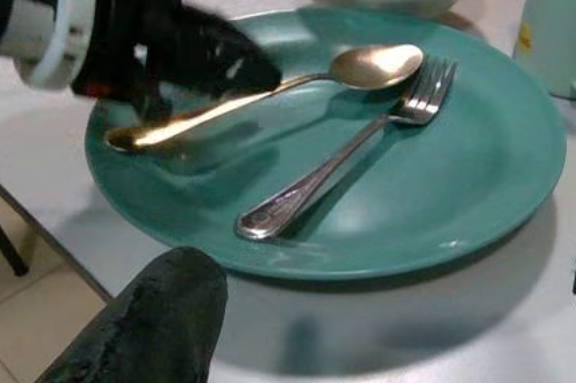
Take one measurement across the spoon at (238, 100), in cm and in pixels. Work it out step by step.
Real size ≈ 17.9 cm
Opposite edges: (104, 135), (422, 54)
Apparent size = √((422 − 104)² + (135 − 54)²) = 328 px
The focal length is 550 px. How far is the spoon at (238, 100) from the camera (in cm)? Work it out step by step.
Distance from the camera = focal length × real size / apparent size = 550 × 17.9 / 328 = 30.0 cm
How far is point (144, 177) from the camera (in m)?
0.246
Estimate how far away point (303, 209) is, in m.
0.242
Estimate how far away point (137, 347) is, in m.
0.070
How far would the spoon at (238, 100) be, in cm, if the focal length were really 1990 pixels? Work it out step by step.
Distance from the camera = focal length × real size / apparent size = 1990 × 17.9 / 328 = 108.6 cm
